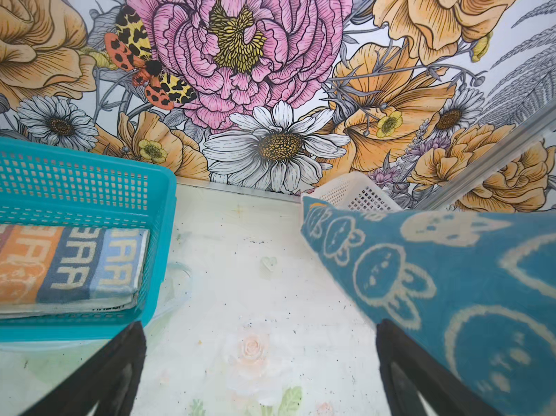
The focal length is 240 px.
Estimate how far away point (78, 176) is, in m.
0.40
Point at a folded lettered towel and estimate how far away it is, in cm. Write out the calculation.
Pixel: (44, 264)
Edge pixels: (42, 226), (42, 314)
Size in the image = 314 - 226 = 88 px
Real size ≈ 12.9 cm
Distance = focal length · real size / size in the image = 240 · 12.9 / 88 = 35.2 cm
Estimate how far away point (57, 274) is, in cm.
34.7
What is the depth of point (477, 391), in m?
0.10
